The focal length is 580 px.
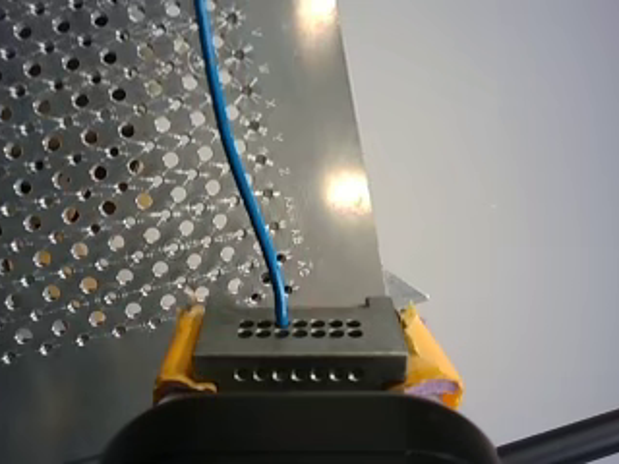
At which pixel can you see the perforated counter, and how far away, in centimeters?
(24, 194), 31.2 centimeters

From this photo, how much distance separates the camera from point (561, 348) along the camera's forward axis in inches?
17.06

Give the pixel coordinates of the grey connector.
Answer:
(300, 341)

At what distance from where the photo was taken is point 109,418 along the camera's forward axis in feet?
1.09

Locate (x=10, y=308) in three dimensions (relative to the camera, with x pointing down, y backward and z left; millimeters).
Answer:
(42, -315, 164)

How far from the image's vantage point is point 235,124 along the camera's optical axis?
1.098ft

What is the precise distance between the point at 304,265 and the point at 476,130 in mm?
148

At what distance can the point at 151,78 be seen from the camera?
322 millimetres

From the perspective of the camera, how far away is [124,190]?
32.4 cm

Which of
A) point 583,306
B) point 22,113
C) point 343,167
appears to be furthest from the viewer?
point 583,306

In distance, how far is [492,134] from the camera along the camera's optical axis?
1.292ft

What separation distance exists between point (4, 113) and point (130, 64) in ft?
0.23

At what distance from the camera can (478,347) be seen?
1.366ft

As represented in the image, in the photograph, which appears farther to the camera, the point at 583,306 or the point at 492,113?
the point at 583,306

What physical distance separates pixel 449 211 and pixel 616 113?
13.9 centimetres

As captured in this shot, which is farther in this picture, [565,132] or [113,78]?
[565,132]

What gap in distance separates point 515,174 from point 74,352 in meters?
0.30

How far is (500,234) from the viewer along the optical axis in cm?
40.7

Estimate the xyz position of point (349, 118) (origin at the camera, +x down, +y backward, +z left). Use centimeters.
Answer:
(-6.7, -35.0, -2.4)
